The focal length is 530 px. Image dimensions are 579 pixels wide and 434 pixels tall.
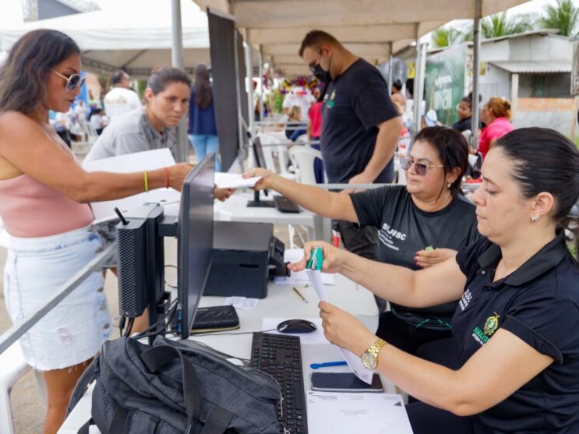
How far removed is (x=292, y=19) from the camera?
428 cm

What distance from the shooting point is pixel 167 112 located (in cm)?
268

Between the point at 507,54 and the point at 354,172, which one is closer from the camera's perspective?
the point at 354,172

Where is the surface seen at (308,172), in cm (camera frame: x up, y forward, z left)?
(49, 589, -21)

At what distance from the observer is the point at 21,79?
67.0 inches

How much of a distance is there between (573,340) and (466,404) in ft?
0.95

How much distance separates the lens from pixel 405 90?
36.8 feet

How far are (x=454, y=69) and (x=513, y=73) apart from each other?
414 inches

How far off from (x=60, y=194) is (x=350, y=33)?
468cm

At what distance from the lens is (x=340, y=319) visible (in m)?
1.38

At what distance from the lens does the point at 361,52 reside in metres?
7.95

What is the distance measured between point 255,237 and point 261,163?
185 cm

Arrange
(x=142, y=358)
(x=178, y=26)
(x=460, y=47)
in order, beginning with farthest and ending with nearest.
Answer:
(x=460, y=47) → (x=178, y=26) → (x=142, y=358)

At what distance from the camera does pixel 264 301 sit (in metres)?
2.04

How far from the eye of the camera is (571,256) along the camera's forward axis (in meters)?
1.39

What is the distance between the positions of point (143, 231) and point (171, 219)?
0.13m

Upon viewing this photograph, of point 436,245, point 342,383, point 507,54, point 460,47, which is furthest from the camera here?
point 507,54

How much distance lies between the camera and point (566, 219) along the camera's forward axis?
54.4 inches

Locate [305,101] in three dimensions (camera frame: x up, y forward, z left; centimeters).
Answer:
(237, 1094, -33)

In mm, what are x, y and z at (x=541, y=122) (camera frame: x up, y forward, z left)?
(2651, 15123, -7086)

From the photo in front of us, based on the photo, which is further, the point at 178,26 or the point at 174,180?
the point at 178,26

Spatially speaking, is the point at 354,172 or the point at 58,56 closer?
the point at 58,56

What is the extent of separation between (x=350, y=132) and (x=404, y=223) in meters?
1.37
